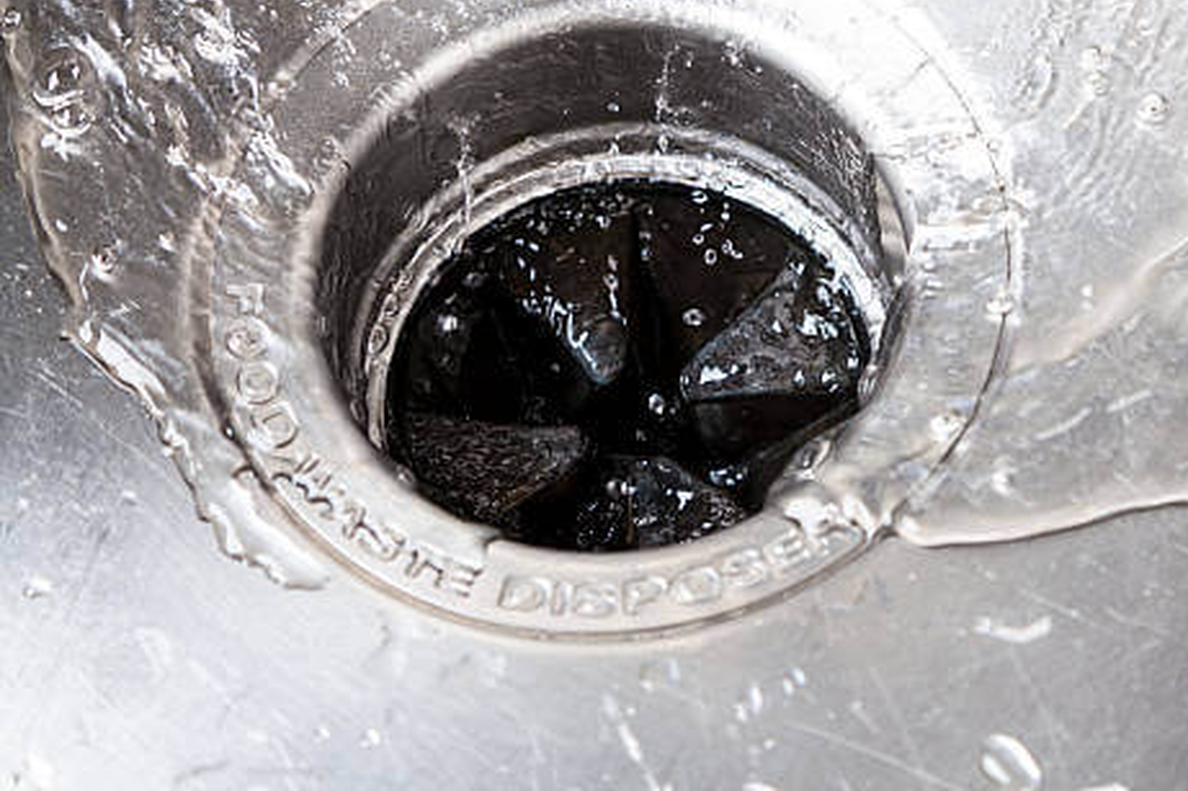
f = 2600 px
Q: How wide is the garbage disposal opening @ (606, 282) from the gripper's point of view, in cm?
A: Approximately 8.5cm
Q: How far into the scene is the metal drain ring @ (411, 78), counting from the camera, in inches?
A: Approximately 14.1in
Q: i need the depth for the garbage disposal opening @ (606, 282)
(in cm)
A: Approximately 38.0cm
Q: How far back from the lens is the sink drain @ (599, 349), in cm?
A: Approximately 37.9cm
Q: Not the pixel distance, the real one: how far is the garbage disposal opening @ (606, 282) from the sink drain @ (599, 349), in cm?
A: Approximately 1.0cm
